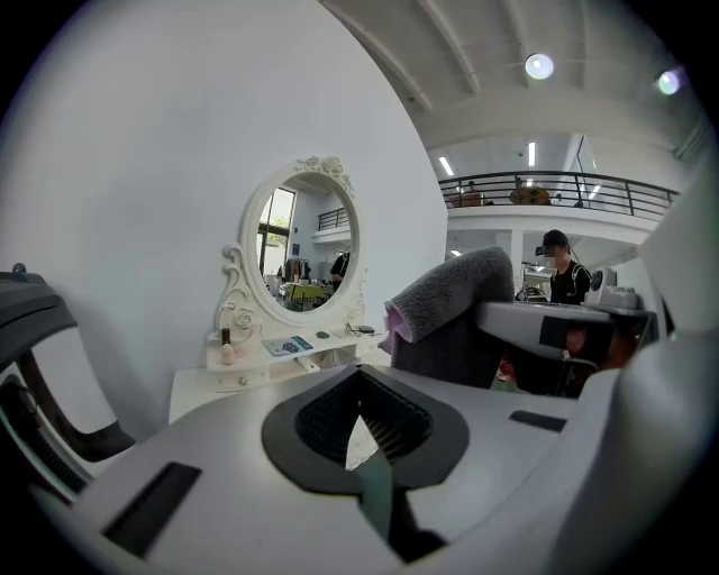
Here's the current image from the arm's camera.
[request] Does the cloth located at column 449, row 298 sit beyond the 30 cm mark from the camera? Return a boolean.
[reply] false
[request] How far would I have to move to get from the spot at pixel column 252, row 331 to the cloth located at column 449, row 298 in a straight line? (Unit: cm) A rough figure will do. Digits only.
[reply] 58
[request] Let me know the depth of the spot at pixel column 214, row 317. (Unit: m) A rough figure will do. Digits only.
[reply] 0.42
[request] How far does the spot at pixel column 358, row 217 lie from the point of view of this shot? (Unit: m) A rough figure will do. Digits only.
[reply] 0.77
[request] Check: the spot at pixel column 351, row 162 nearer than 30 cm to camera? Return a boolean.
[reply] false
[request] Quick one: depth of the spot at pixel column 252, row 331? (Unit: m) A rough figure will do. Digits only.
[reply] 0.50
